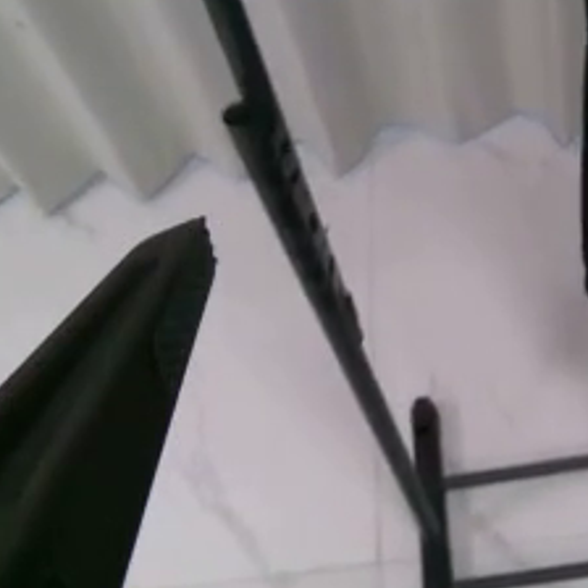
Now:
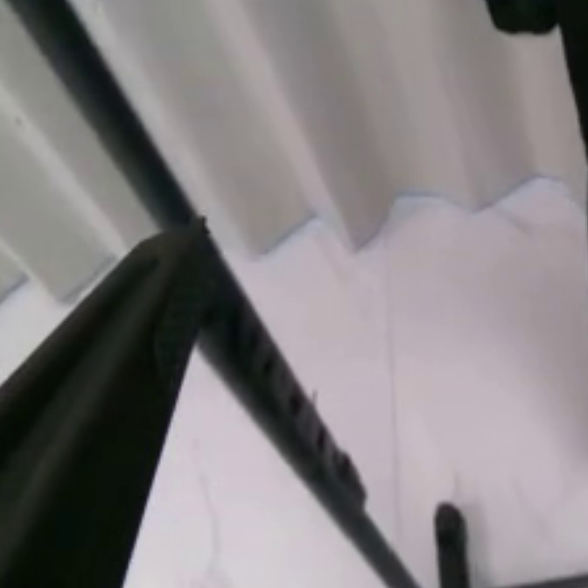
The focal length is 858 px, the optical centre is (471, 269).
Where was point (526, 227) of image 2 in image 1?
[506, 157]
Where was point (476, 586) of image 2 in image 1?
[448, 471]
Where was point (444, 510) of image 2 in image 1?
[421, 404]
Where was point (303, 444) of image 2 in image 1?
[318, 262]
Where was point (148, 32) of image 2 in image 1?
out of view
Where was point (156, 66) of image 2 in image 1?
out of view
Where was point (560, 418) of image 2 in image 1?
[530, 327]
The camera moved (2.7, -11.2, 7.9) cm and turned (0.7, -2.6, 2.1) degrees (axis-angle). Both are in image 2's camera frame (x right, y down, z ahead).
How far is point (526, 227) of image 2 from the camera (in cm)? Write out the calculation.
Same point in image 1: (506, 157)
Lens distortion: small
With the camera's turn undone = (506, 157) rotated by (-0.7, 2.6, -2.1) degrees = (541, 165)
Shift in y = 165 - 227 = -62 px
Pixels from centre = 165 - 269 = -104 px
Depth = (focal length * move down - pixels from centre * move ahead) / shift = (858 * (-11.2) - (-104) * 7.9) / (-62) = (-9609.6 - (-821.6)) / (-62) = -8788 / (-62) = 141.7 cm
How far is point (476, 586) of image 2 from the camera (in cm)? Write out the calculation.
Same point in image 1: (448, 471)
Lens distortion: small
With the camera's turn undone = (448, 471) rotated by (-0.7, 2.6, -2.1) degrees = (495, 482)
Shift in y = 482 - 586 = -104 px
Pixels from centre = 482 - 269 = 213 px
Depth = (focal length * move down - pixels from centre * move ahead) / shift = (858 * (-11.2) - 213 * 7.9) / (-104) = (-9609.6 - 1682.7) / (-104) = -11292.3 / (-104) = 108.6 cm
